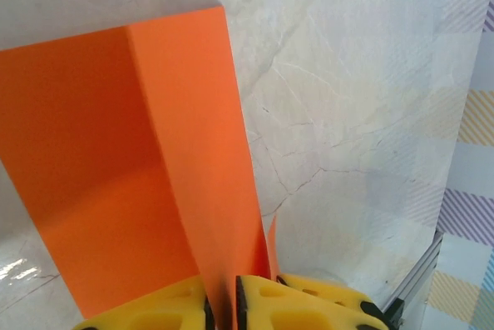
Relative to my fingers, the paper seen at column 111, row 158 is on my left.
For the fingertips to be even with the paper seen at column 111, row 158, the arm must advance 1.1 in.
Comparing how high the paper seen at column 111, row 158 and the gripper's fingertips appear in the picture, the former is higher.
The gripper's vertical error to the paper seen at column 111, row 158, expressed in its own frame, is 1.1 in up.
